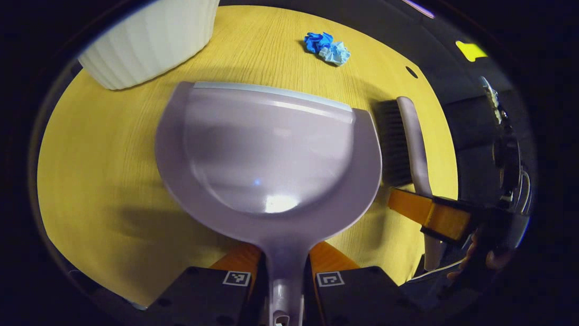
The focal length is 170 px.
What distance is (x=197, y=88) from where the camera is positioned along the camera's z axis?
128 mm

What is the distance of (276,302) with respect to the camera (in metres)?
0.08

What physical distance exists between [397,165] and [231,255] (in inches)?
8.15

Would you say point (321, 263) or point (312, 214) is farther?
point (312, 214)

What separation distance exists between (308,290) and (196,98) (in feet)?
0.61

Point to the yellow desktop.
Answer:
[103,157]

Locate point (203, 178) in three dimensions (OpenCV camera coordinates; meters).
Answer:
(-0.071, 0.014, 0.126)

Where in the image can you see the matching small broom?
(413, 136)

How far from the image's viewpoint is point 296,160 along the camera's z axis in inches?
5.95

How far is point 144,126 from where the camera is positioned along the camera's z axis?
0.11m

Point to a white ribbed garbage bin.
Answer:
(152,35)

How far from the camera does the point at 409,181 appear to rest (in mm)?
170

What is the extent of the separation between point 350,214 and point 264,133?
10.7cm

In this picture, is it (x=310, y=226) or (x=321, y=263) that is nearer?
(x=321, y=263)

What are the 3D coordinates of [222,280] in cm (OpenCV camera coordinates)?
(-3.3, 6.5, 6.0)

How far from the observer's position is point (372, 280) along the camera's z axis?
0.188 feet

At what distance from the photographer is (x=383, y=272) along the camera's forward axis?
6.2 centimetres

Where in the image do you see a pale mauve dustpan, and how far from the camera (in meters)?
(268, 151), 0.147 meters

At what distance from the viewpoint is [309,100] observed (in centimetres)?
15.5

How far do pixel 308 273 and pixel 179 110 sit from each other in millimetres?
172

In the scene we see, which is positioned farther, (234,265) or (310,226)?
(310,226)
